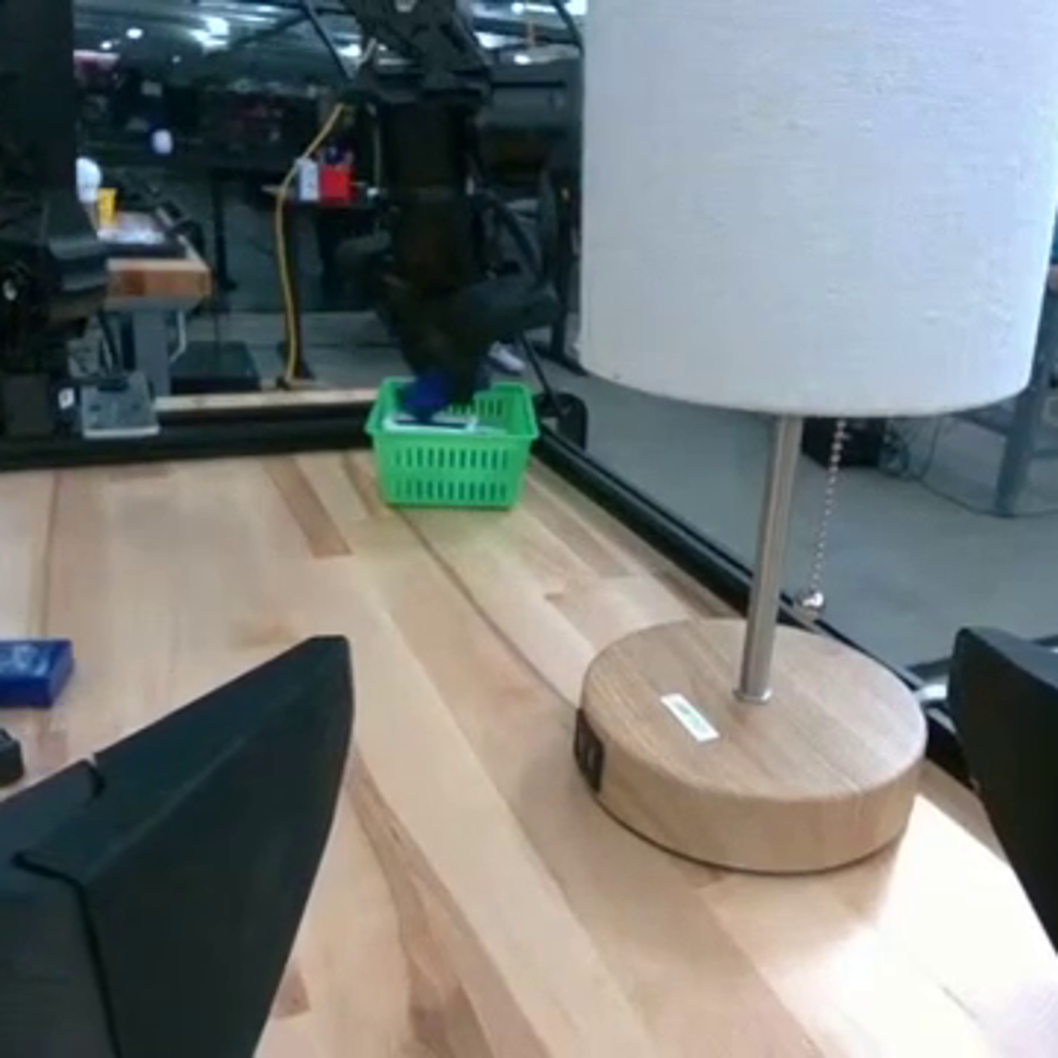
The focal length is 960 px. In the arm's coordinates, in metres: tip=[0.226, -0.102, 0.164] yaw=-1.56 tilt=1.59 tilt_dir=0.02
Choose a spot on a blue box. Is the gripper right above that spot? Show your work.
Blue box: pixel (13, 671)
Going straight down, the gripper lands: below the image
Gap right in the image ~ -0.244 m
Gap up in the image ~ 0.258 m
Image right, in the arm's axes = (cos(yaw), sin(yaw)) = (cos(-1.56), sin(-1.56)) = (0.011, -1.000)
Image up, in the arm's axes = (-sin(yaw), cos(yaw)) = (1.000, 0.011)
Move = gap right * image right + gap up * image up = -0.244 * (0.011, -1.000) + 0.258 * (1.000, 0.011) = (0.255, 0.247) m
Target = tip + move = (0.226, -0.102) + (0.255, 0.247) = (0.481, 0.145) m
Length of the move = sqrt(0.255**2 + 0.247**2) = 0.355 m
Lined up (within 0.02 m)? 0.355 >= 0.02, so no
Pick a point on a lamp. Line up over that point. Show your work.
Lamp: pixel (830, 136)
Going straight down, the gripper lands: below the image
Gap right in the image ~ 0.050 m
Gap up in the image ~ 0.174 m
Image right, in the arm's axes = (cos(yaw), sin(yaw)) = (cos(-1.56), sin(-1.56)) = (0.011, -1.000)
Image up, in the arm's axes = (-sin(yaw), cos(yaw)) = (1.000, 0.011)
Move = gap right * image right + gap up * image up = 0.050 * (0.011, -1.000) + 0.174 * (1.000, 0.011) = (0.175, -0.048) m
Target = tip + move = (0.226, -0.102) + (0.175, -0.048) = (0.401, -0.150) m
Length of the move = sqrt(0.175**2 + (-0.048)**2) = 0.181 m
Lined up already (within 0.02 m)? 0.181 >= 0.02, so no
